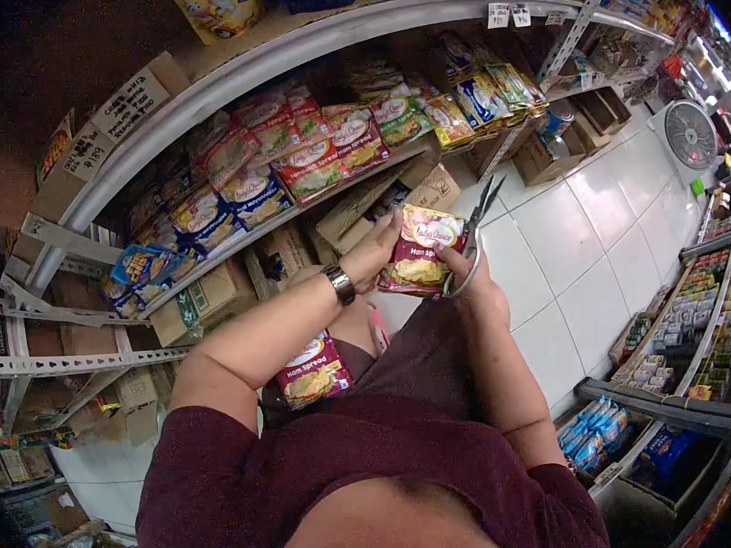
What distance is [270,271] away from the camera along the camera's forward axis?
752mm

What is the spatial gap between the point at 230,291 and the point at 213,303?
0.054 meters

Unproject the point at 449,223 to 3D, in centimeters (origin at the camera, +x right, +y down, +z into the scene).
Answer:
(11.6, -7.0, 37.3)

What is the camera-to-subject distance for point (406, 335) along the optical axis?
1.624ft

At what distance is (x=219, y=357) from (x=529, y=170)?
1153mm

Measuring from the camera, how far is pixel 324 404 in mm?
379

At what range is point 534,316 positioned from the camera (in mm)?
938

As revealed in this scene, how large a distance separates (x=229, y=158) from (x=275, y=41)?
240mm

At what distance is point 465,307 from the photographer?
38.0 centimetres

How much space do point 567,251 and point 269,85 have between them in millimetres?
1189

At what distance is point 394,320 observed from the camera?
90.9cm

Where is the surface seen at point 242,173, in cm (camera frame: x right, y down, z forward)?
(-21.5, -17.4, 43.4)

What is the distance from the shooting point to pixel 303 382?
394 mm

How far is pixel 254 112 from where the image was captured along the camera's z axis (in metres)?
0.389

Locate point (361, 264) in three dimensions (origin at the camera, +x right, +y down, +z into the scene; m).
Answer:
(-0.005, -0.012, 0.352)

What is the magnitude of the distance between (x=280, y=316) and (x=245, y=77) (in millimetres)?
271

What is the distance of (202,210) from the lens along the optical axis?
435mm
